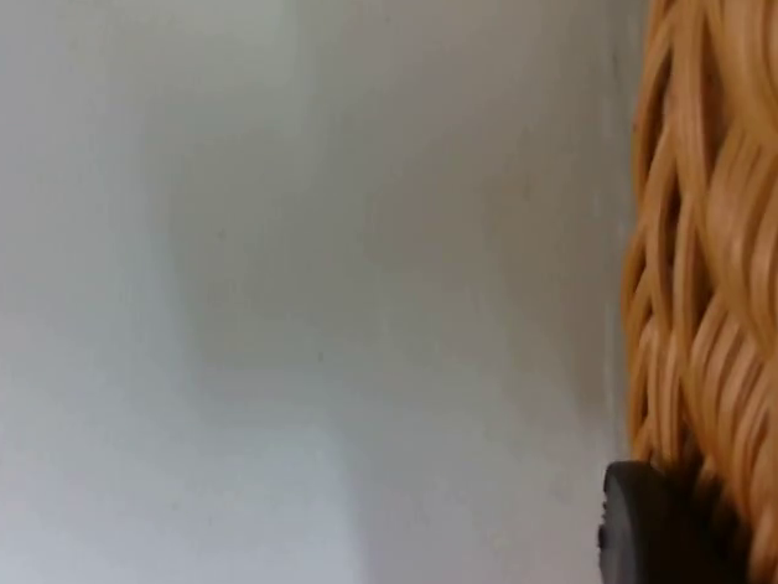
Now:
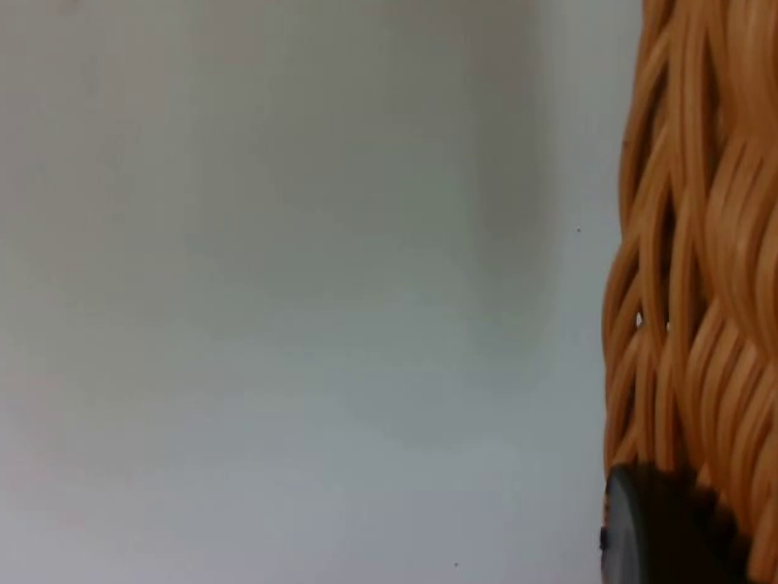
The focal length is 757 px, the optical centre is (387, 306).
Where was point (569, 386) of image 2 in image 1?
out of view
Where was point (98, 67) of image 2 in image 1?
out of view
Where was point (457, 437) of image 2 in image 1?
out of view
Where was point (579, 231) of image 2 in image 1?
out of view
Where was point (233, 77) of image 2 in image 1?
out of view
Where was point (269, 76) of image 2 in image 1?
out of view
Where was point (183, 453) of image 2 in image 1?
out of view
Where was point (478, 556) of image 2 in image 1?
out of view
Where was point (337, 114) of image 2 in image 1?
out of view
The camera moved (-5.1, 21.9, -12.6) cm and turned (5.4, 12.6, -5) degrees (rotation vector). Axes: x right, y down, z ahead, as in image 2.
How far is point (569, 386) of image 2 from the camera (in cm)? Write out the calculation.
In image 1: out of view, so can't triangulate
Estimated depth ≈ 33.4 cm
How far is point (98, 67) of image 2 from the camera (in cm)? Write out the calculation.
In image 1: out of view, so can't triangulate
Estimated depth ≈ 22.6 cm
